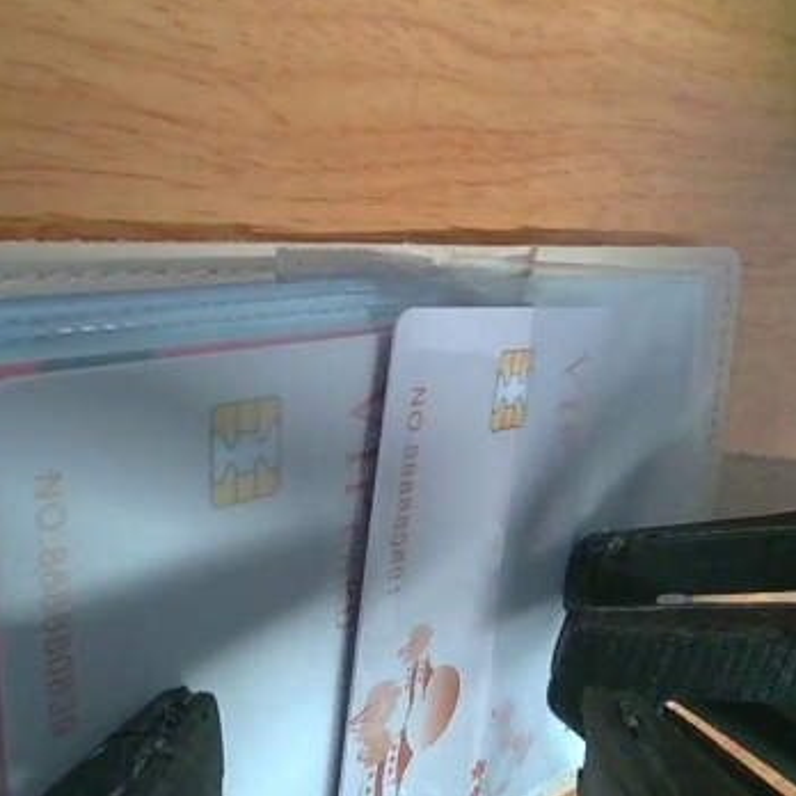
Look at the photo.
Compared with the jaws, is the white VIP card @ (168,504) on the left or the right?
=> I'm going with left.
